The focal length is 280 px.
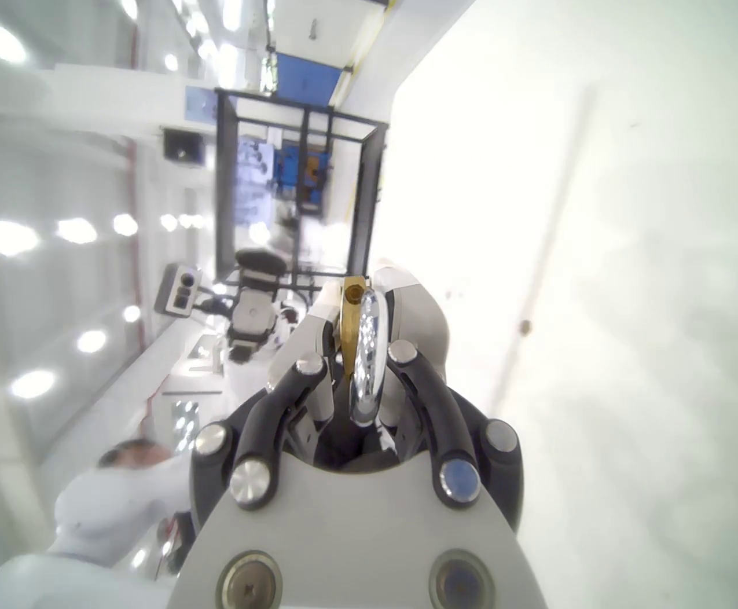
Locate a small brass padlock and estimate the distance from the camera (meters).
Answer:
(348,324), 0.102 meters

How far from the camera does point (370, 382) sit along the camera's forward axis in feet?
0.29

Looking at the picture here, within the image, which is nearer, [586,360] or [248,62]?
[586,360]

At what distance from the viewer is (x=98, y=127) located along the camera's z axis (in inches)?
115.59

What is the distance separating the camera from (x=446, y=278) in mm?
344

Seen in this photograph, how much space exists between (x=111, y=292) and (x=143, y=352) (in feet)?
4.60

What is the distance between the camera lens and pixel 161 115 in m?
3.11

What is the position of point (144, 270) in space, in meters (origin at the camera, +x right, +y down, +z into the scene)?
(-4.028, -0.615, 4.739)

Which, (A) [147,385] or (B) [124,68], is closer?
(B) [124,68]

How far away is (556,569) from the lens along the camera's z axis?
19.4 cm

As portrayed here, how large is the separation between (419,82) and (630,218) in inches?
16.20

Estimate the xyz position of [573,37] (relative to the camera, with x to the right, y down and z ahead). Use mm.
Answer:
(151, -194, 181)

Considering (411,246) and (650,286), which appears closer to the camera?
(650,286)

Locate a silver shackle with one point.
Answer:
(367,358)

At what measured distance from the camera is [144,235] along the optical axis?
15.137 ft

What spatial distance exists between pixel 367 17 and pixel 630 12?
340.9cm

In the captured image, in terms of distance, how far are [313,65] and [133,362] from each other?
5.57 meters

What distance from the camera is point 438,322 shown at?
3.79 inches

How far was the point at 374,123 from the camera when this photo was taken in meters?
1.19
